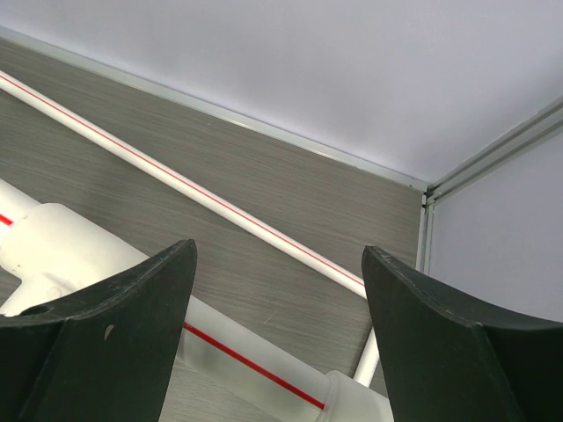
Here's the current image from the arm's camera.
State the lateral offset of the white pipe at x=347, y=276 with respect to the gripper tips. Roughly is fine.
The side offset from the fingertips to the white pipe at x=347, y=276 works out to 0.11 meters to the right.
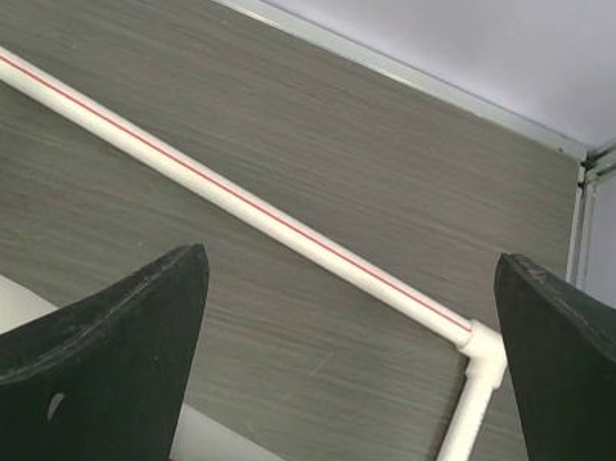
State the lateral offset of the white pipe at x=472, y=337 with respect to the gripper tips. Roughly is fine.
The side offset from the fingertips to the white pipe at x=472, y=337 works out to 0.11 meters to the right.
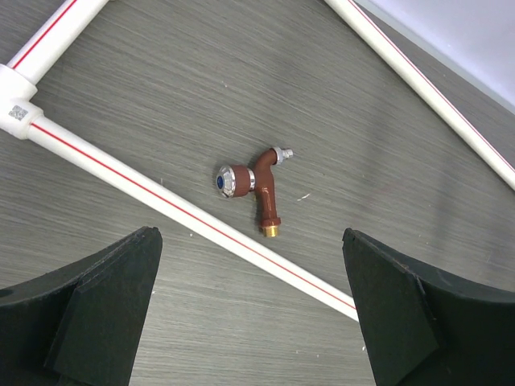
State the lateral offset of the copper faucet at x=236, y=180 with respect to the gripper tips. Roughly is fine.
The side offset from the fingertips to the copper faucet at x=236, y=180 works out to 0.02 meters to the left.
